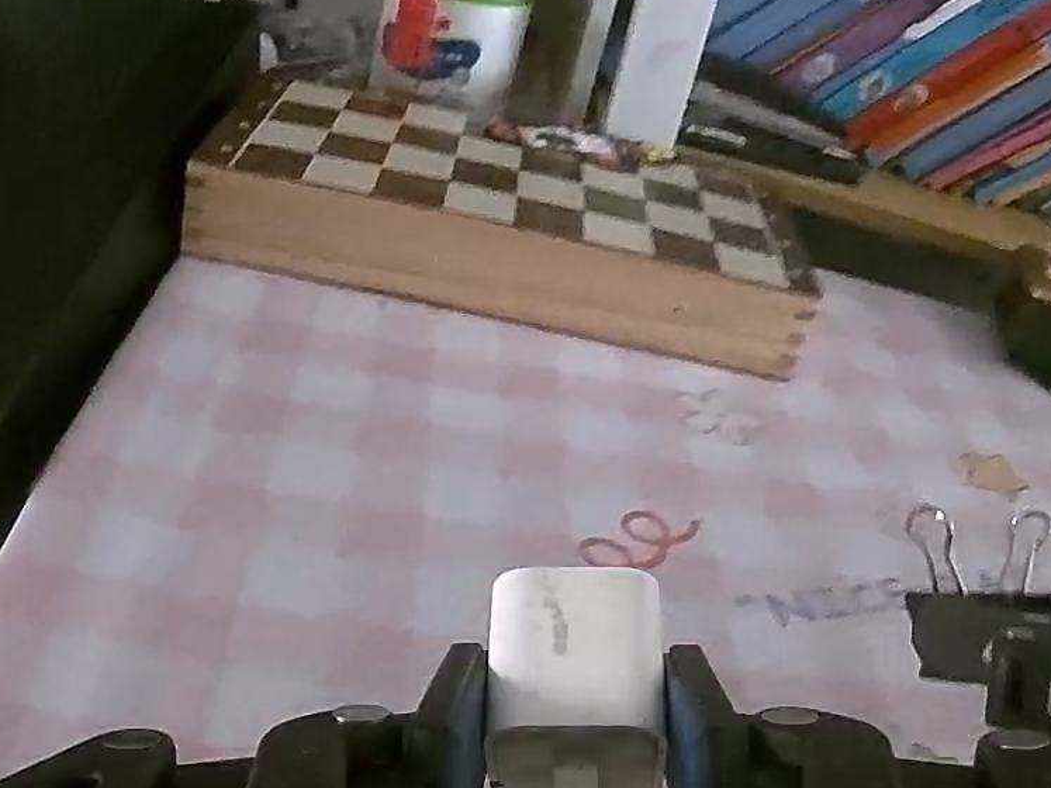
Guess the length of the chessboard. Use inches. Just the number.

11.4

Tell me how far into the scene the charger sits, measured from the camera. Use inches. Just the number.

5.0

